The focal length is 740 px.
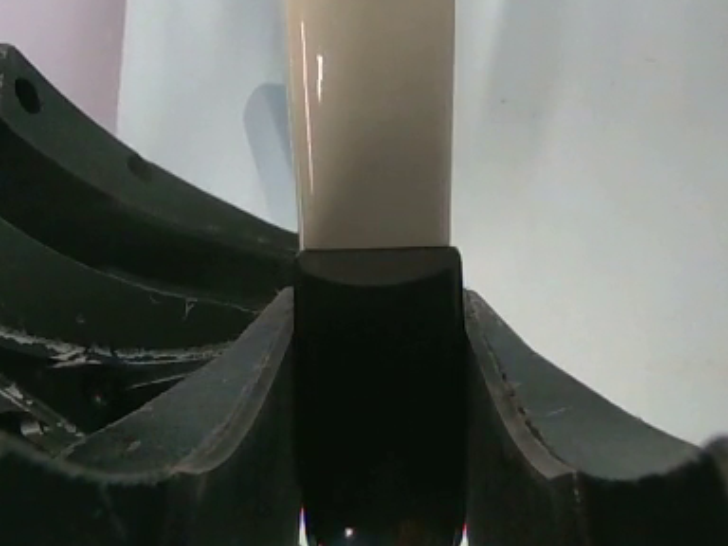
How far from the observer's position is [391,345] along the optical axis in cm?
12.0

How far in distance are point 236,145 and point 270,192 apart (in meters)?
0.046

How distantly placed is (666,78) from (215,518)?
241 mm

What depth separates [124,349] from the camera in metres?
0.163

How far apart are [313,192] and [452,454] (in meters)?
0.048

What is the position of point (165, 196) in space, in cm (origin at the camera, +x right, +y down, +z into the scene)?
(-4.6, -1.8, 17.4)

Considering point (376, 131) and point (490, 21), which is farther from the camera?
point (490, 21)

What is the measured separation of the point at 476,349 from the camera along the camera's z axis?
4.34 inches

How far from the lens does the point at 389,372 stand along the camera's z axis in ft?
0.397

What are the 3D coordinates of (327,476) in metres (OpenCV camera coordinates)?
(-0.006, 0.033, 0.125)

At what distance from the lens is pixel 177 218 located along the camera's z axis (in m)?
0.174

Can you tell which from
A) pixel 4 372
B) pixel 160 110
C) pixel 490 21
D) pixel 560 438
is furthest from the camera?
pixel 160 110

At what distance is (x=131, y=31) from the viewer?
54.6cm

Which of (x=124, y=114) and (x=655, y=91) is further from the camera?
(x=124, y=114)

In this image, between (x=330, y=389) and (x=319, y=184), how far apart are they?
3.3cm

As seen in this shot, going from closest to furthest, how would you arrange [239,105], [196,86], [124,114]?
[239,105] < [196,86] < [124,114]

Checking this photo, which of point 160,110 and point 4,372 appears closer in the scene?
point 4,372

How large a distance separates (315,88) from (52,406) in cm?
10.0

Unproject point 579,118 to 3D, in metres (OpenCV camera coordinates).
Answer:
(0.085, -0.061, 0.285)

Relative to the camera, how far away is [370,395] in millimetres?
122

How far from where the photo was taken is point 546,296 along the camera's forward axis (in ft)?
0.998

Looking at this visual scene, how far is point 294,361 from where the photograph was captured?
4.82 inches

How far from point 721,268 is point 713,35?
0.263 feet
